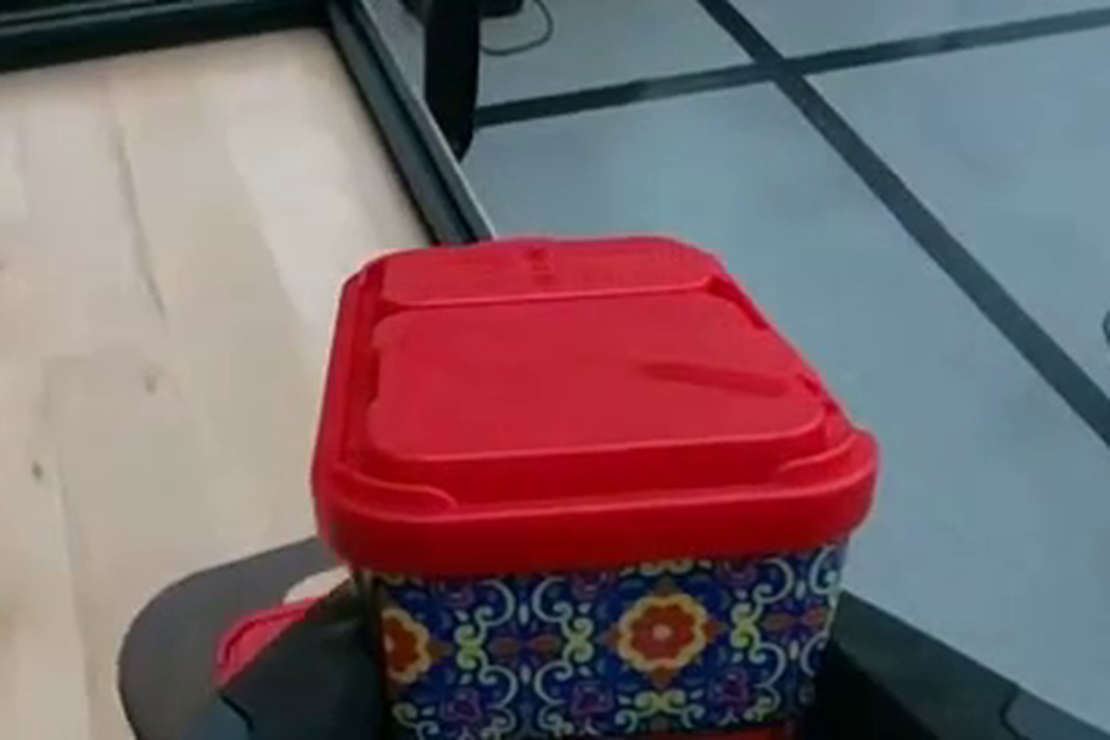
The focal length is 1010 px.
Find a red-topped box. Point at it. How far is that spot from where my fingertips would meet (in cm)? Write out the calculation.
Where the fingertips would meet: at (586, 609), depth ≈ 10.9 cm
Red-topped box: at (592, 576), depth ≈ 8.0 cm
Ahead = object depth − fingertip depth = 8.0 − 10.9 = -2.9 cm
Right of the fingertips ≈ -0.2 cm
Down from the fingertips ≈ -0.8 cm
Distance = √(ahead² + right² + down²) = √((-2.9)² + (-0.2)² + (-0.8)²) = 3.0 cm
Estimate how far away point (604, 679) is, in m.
0.084
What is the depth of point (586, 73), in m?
2.066
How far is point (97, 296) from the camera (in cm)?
40.5
